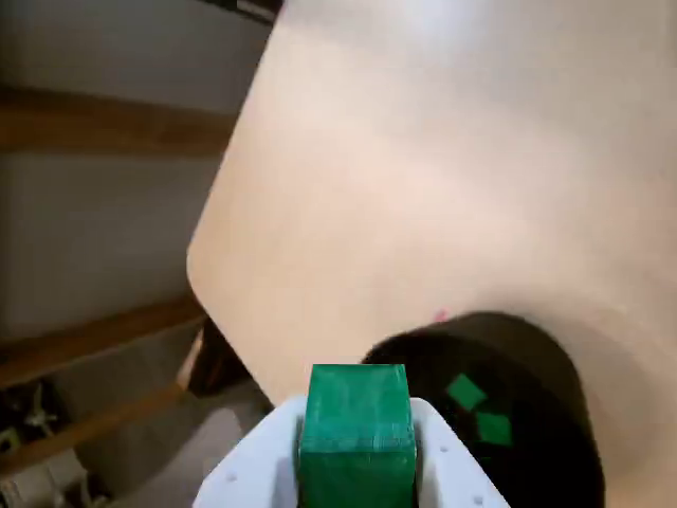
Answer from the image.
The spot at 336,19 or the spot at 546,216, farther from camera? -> The spot at 336,19.
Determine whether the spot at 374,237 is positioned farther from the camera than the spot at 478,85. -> Yes.
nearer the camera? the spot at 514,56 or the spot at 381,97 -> The spot at 514,56.
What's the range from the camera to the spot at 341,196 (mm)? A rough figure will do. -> About 317 millimetres.
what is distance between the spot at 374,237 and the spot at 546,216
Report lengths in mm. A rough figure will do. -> About 119 millimetres.
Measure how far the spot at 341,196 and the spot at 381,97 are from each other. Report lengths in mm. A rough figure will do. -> About 81 millimetres.
